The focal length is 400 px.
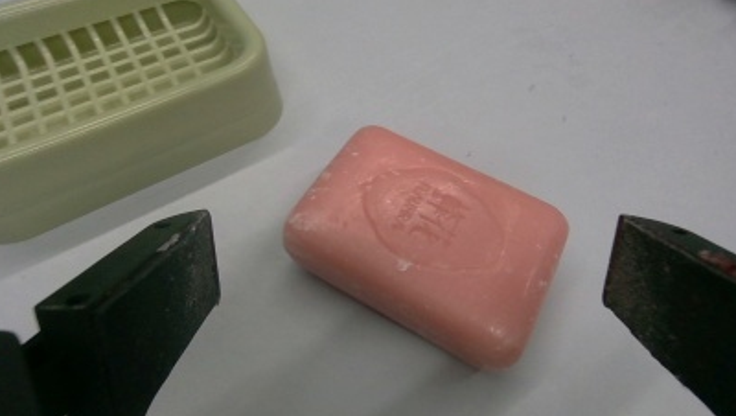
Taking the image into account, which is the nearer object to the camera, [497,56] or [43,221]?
[43,221]

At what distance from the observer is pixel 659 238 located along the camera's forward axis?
0.243 feet

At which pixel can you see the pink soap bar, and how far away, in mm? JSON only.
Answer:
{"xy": [427, 242], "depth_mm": 114}

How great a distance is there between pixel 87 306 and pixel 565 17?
0.25 metres

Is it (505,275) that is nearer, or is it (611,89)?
(505,275)

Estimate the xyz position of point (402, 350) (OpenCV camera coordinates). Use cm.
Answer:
(1.1, 4.5, 12.5)

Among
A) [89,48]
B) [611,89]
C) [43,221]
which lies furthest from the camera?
[611,89]

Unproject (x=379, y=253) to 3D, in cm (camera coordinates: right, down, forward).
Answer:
(0.3, 1.3, 11.2)

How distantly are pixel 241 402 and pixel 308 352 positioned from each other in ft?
0.07

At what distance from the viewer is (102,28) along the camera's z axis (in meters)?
0.17

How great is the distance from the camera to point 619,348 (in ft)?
0.42

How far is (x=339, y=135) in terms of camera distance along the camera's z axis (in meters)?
0.17

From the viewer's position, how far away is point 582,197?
0.517 ft

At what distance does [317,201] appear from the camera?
118 mm

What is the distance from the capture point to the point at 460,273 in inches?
4.33

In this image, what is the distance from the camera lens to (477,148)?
16.8 centimetres

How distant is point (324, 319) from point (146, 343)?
0.227ft

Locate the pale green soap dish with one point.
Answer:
[118,100]

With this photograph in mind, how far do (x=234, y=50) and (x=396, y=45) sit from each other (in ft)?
0.27
